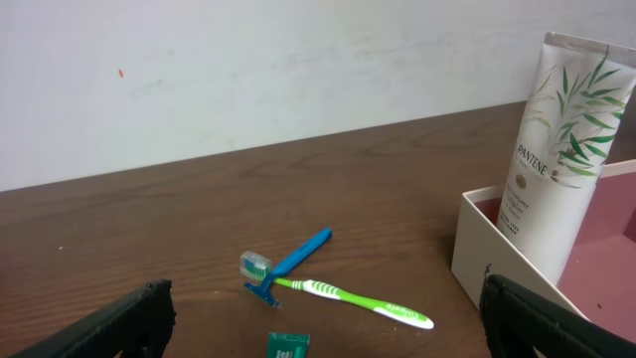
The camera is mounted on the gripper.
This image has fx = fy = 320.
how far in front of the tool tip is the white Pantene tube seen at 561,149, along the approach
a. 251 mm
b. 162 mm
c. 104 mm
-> c.
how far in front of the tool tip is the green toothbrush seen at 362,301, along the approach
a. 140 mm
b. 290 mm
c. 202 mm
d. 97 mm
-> a.
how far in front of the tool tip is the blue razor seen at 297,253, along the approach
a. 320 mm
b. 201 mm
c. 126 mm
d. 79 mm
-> b.
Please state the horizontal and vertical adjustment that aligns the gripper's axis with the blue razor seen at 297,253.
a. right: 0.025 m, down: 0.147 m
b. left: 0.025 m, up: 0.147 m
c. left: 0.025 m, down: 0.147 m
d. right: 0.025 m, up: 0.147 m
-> c.
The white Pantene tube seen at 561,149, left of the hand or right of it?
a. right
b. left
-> a.
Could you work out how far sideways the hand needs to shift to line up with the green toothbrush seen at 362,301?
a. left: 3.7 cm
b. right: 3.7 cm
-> b.
